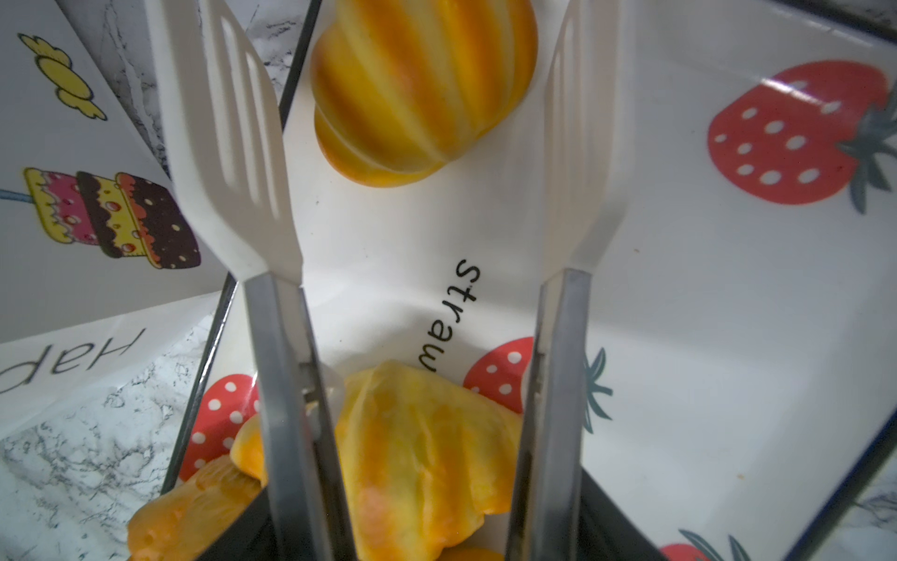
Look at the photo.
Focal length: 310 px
[request] If I nudge the gripper to the left, will it move toward the croissant? (yes/no)
[reply] yes
[request] Say whether the ridged roll appears up or down from the croissant in the image.
[reply] up
